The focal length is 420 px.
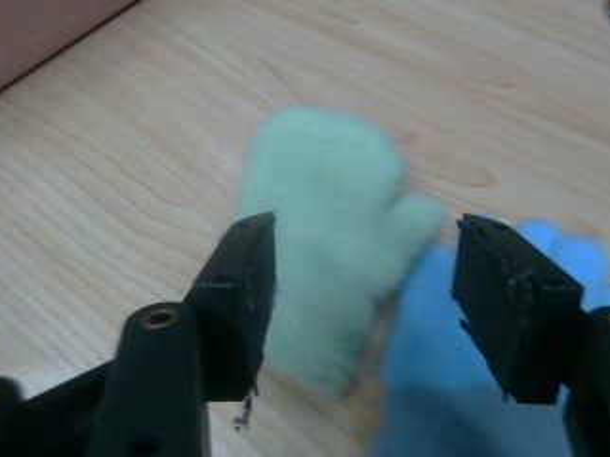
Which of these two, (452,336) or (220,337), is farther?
(452,336)

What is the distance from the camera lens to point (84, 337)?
0.544 feet

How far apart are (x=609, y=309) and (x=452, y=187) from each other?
0.124 metres

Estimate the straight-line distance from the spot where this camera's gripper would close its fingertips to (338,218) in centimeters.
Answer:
4.9

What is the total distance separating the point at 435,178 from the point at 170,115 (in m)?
0.139

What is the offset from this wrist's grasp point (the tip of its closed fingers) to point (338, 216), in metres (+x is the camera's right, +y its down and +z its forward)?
(-0.001, -0.011, 0.049)

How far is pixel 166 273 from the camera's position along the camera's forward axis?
17.6cm

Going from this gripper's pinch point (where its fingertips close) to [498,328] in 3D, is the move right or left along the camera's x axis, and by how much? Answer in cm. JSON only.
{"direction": "right", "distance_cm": 2.4}

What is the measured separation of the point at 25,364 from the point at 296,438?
107mm

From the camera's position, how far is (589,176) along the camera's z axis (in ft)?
0.605

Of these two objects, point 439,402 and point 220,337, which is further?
point 439,402

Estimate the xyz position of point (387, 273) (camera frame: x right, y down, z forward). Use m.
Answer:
(0.031, 0.017, 0.155)

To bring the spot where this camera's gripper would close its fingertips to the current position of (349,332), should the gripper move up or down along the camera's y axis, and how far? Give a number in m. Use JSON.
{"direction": "down", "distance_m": 0.030}

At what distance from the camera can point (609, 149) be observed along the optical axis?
0.625 ft

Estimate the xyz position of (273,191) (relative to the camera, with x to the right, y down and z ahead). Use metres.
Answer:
(-0.012, -0.015, 0.168)

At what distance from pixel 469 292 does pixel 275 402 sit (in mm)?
88

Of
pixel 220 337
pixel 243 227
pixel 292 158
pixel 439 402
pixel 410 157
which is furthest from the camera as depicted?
pixel 410 157

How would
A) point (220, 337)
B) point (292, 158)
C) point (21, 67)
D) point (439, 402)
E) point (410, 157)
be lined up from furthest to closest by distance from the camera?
point (21, 67) → point (410, 157) → point (292, 158) → point (439, 402) → point (220, 337)

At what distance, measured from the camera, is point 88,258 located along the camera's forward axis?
0.183 meters

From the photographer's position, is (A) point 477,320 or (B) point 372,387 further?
(B) point 372,387

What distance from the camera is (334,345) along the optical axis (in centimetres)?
14.4

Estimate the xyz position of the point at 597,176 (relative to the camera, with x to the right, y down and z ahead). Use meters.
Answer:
(0.136, -0.024, 0.184)

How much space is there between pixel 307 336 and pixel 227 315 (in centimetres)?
7.6

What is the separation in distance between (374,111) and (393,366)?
12.8 centimetres

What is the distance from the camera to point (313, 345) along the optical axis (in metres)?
0.144

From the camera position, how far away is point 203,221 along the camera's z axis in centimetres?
18.7

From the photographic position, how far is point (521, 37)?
0.761 ft
